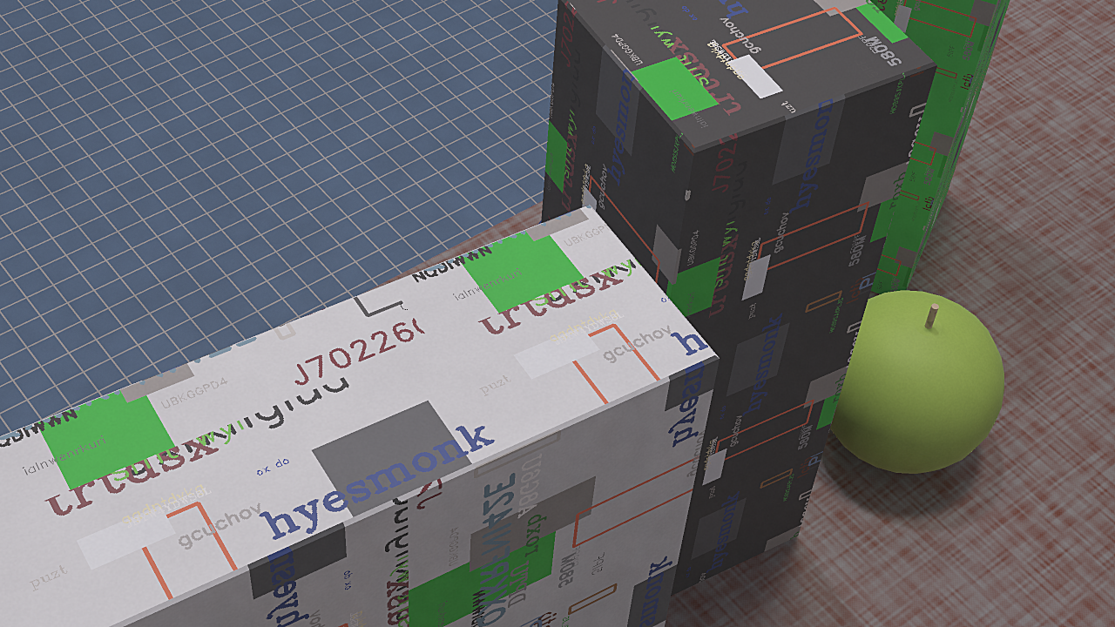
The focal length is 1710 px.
How far apart are the box located at <743, 213> and pixel <1046, 28> in real space, point to point, in m? Tell me briefly.
From the box located at <743, 213> to pixel <1046, 28> it is 0.408m.
Identify the one closer to the camera: the box located at <743, 213> or pixel <309, 315>. Tell me briefly.
Of pixel <309, 315> and the box located at <743, 213>, the one nearer the lens is pixel <309, 315>.
Which lies at the greater depth: pixel <571, 564> or pixel <207, 160>? Tell me briefly.
Measured from the camera, the farther of pixel <571, 564> and pixel <207, 160> is pixel <207, 160>.
What is the range offset of pixel <1046, 28> behind pixel <574, 124>, in m? Tell me briefly.
With pixel <574, 124> set to zero depth, pixel <1046, 28> sits at 0.327m.
Which one is closer to the lens, pixel <541, 619> or pixel <680, 576>, in this image? Tell me briefly.
Of pixel <541, 619> and pixel <680, 576>, the one in front from the camera's view is pixel <541, 619>.
